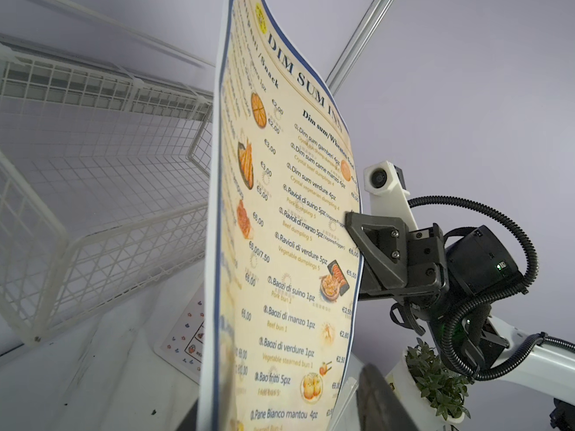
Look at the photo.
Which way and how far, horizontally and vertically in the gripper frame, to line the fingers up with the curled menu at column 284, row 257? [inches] left: 0.5, then down: 1.0
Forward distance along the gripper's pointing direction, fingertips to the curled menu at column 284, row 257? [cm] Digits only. 10.1
